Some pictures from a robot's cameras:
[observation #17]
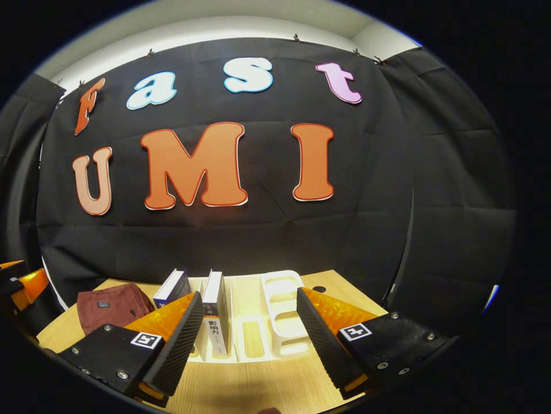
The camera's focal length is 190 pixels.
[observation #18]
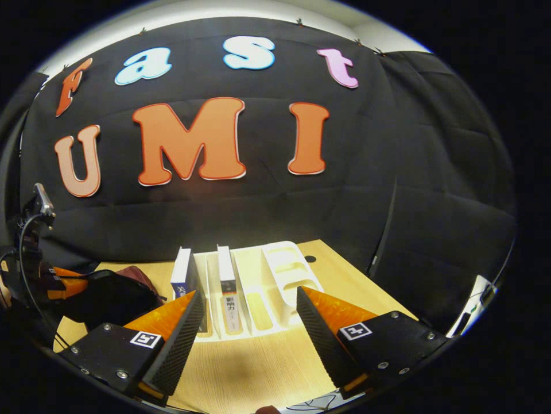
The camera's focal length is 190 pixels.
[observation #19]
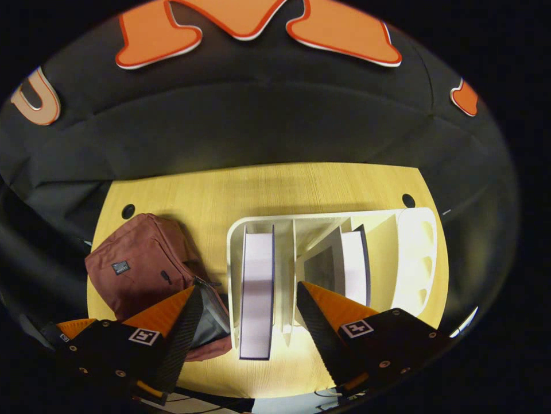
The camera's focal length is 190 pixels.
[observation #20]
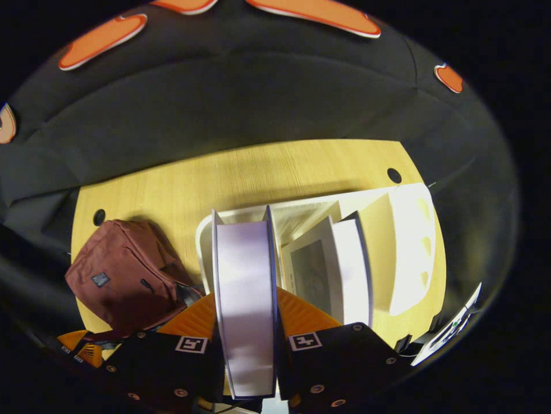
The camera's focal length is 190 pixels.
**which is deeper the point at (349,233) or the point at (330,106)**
the point at (330,106)

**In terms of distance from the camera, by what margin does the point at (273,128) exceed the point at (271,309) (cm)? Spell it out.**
twenty-six centimetres

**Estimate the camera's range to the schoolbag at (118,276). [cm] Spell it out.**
twenty-three centimetres

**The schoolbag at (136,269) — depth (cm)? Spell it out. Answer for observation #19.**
twenty-eight centimetres

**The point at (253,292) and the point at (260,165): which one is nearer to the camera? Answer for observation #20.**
the point at (253,292)

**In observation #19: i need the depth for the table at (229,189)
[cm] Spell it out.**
forty-seven centimetres

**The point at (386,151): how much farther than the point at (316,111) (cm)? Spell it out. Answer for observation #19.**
fourteen centimetres

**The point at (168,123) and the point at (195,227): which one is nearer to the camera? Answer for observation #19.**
the point at (168,123)

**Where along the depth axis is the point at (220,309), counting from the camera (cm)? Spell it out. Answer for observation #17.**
twenty-nine centimetres

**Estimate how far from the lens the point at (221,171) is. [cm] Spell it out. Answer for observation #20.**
forty-two centimetres

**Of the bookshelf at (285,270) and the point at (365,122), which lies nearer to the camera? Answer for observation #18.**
the bookshelf at (285,270)

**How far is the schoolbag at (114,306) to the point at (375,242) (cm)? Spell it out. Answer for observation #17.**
one hundred eight centimetres

